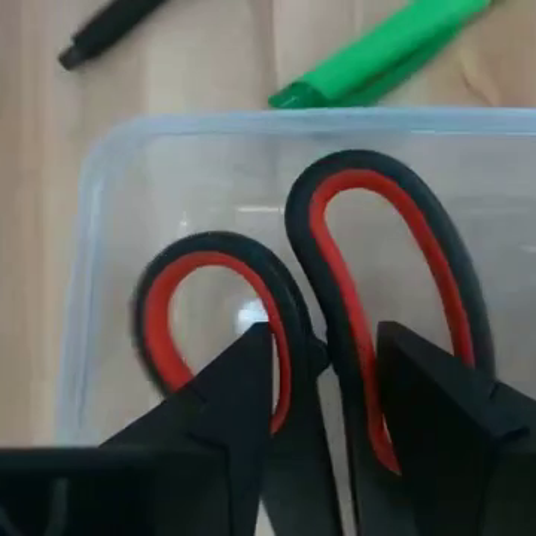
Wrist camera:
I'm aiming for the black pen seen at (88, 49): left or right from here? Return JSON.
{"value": "left"}
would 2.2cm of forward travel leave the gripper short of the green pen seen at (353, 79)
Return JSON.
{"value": true}
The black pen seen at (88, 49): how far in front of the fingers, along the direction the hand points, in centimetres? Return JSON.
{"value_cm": 9}
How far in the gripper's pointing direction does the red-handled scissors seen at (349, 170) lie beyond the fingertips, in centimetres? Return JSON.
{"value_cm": 1}
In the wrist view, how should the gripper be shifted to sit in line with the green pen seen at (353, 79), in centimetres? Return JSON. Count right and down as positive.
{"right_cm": 1, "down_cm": -6}
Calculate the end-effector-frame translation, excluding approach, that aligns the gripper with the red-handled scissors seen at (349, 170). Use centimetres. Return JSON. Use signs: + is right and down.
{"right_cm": 0, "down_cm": -4}
